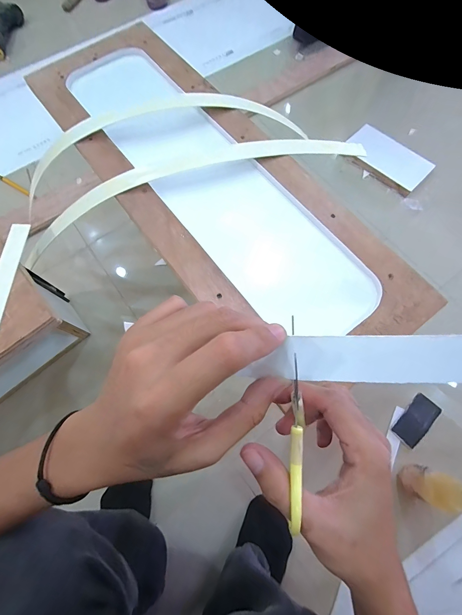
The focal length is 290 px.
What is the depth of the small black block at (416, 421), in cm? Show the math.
Edge pixels: (431, 401), (401, 441)
Physical size ≈ 10.0 cm
Size in pixels = √((431 − 401)² + (441 − 401)²) = 50 px
Depth = focal length × physical size / size in pixels = 290 × 10.0 / 50 = 58.0 cm
